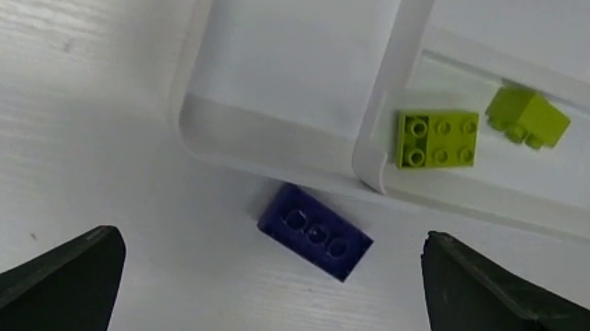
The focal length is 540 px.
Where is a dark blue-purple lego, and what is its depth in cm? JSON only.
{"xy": [295, 220], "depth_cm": 30.4}
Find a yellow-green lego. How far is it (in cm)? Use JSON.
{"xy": [435, 140], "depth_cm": 29.9}
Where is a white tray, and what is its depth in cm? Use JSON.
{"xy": [329, 37], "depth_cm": 29.0}
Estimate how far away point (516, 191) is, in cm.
34.7
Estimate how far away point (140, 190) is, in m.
0.285
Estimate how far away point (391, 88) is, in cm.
30.3
